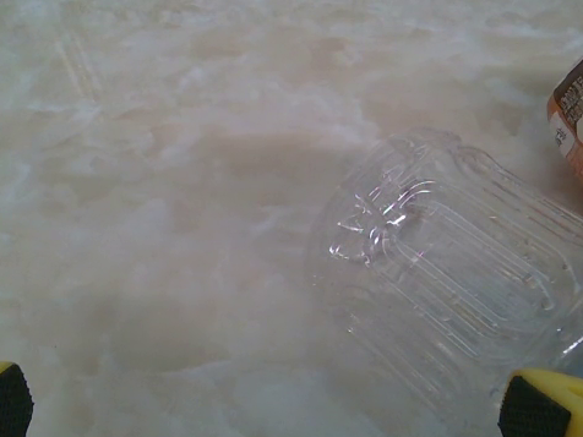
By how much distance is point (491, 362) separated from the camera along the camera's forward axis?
155 mm

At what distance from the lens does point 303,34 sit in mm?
271

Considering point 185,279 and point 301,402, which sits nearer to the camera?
point 301,402

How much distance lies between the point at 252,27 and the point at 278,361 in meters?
0.200

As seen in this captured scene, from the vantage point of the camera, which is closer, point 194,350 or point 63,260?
point 194,350

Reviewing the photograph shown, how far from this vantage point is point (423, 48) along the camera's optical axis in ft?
0.852

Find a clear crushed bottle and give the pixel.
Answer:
(475, 272)

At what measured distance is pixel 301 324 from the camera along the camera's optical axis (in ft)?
0.536

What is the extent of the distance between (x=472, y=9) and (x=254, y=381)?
9.65 inches

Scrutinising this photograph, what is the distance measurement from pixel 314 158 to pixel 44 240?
0.117 m

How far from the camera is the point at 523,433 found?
0.293ft

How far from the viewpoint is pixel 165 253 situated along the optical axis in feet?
0.597

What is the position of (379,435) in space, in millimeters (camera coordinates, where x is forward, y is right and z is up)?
(142, 25, -63)

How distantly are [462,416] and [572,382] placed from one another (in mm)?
65

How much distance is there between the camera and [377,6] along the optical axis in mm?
287

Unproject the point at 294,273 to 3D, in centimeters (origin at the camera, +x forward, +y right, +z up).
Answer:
(17.6, 0.1, -2.0)

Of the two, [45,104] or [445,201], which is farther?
[45,104]

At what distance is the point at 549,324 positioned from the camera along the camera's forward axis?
0.162 metres
